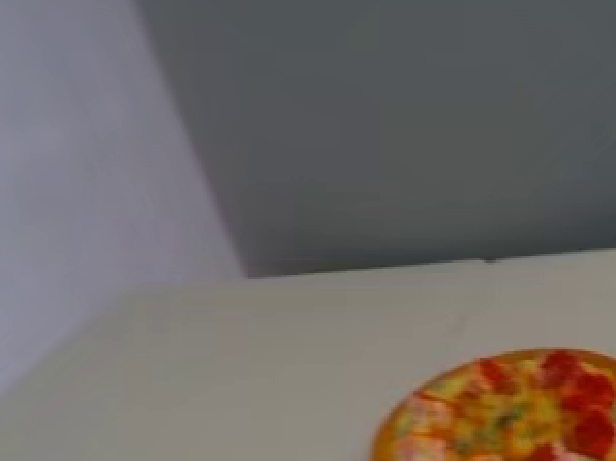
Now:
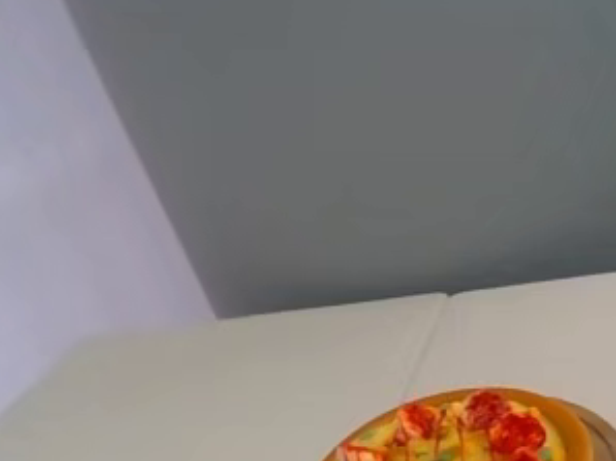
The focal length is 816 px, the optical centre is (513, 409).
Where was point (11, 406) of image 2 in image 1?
[61, 347]
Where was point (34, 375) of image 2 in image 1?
[85, 318]
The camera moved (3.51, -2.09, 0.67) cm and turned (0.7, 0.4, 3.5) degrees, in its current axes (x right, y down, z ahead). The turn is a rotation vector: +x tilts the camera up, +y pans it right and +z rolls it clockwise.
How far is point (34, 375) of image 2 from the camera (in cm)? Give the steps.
Same point in image 1: (85, 318)
Lens distortion: small
Corrected for the turn = (85, 318) rotated by (-0.7, -0.4, -3.5) degrees = (74, 354)
Parallax in x = 74 - 34 = 40 px
Pixels from centre = 74 - 513 = -439 px
Depth = (focal length * move right - pixels from centre * move ahead) / parallax = (816 * 3.51 - (-439) * 0.67) / 40 = (2864.16 - (-294.13)) / 40 = 3158.29 / 40 = 79.0 cm
